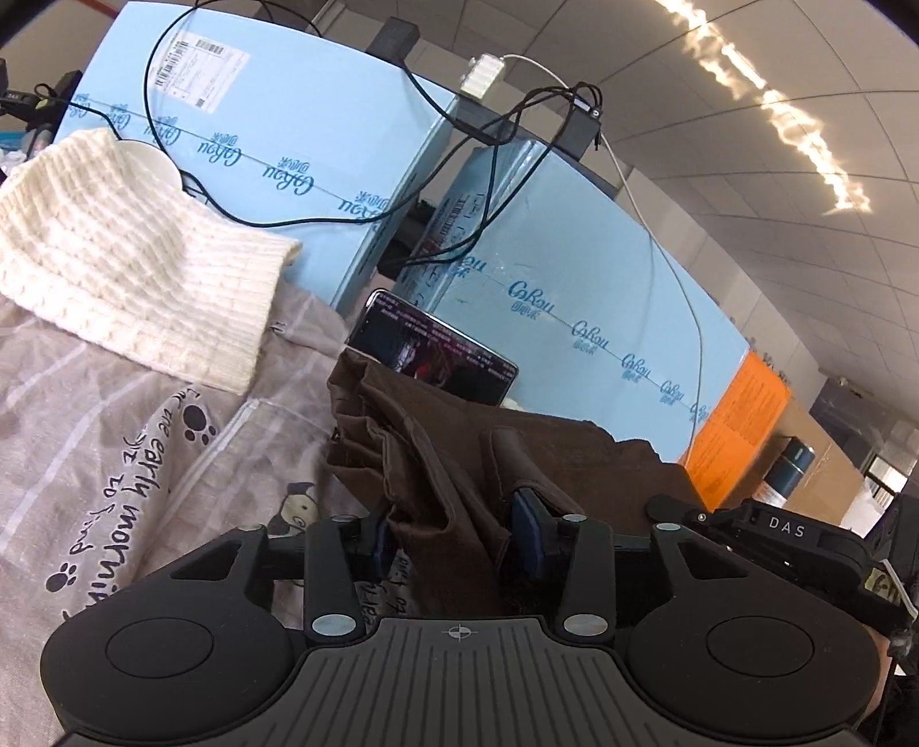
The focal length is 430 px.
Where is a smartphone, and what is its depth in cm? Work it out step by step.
Pixel: (441, 350)
Edge pixels: (359, 314), (508, 392)
Size in the image = √((508 - 359)² + (392 - 314)²) = 168 px
True size ≈ 15.8 cm
Depth = focal length · true size / size in the image = 430 · 15.8 / 168 = 40.4 cm
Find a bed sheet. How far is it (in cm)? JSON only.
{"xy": [104, 461], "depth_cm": 12.2}
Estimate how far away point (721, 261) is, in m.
4.020
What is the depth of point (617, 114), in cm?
279.4
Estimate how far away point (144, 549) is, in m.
0.108
